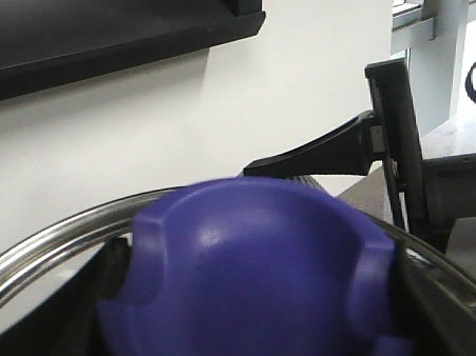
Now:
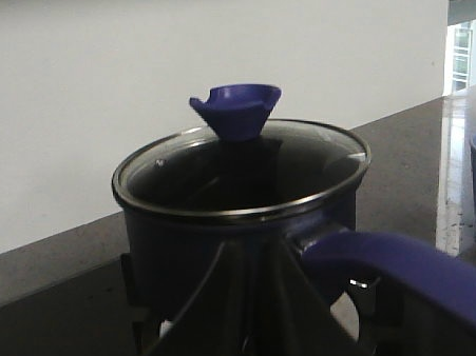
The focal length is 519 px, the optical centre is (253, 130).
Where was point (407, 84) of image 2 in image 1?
hidden
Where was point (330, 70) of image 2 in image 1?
hidden
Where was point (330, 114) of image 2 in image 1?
hidden
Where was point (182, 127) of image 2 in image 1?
hidden
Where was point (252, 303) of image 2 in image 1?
on the gripper
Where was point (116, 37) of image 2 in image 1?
[58, 180]
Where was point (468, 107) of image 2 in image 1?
hidden
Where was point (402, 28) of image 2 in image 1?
[350, 104]
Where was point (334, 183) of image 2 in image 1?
out of view
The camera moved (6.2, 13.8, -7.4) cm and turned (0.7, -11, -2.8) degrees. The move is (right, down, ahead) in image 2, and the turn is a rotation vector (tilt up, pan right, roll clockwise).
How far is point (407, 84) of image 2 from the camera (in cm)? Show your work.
Match in image 1: hidden, so can't triangulate
Estimated depth: about 86.1 cm
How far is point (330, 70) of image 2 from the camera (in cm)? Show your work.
Match in image 1: hidden, so can't triangulate
Estimated depth: about 74.3 cm
